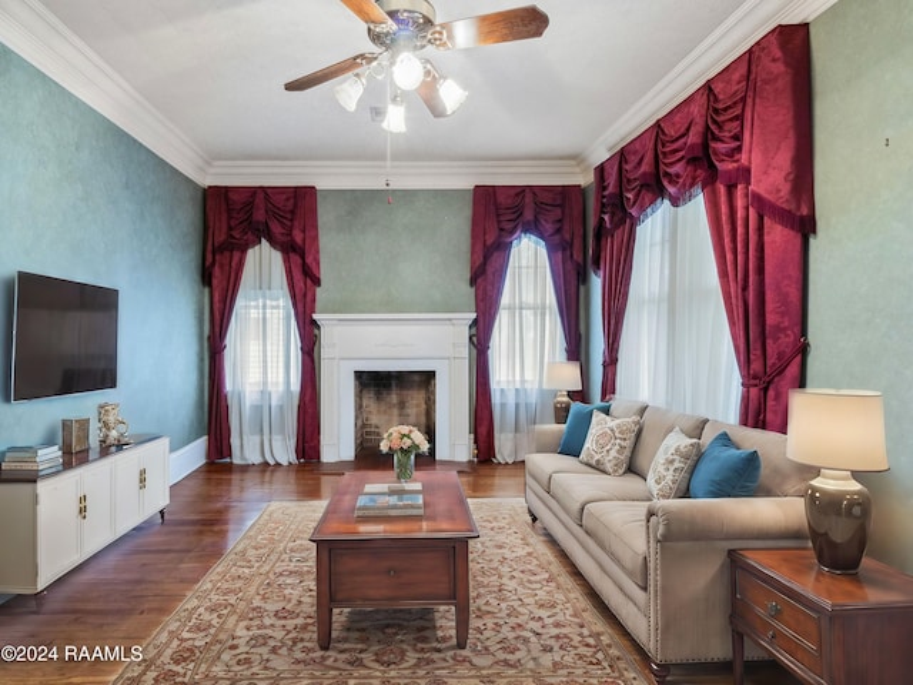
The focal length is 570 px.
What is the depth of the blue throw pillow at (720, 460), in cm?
254.3
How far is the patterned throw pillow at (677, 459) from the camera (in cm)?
286.9
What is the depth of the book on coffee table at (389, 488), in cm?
318.6
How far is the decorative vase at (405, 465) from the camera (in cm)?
325.4
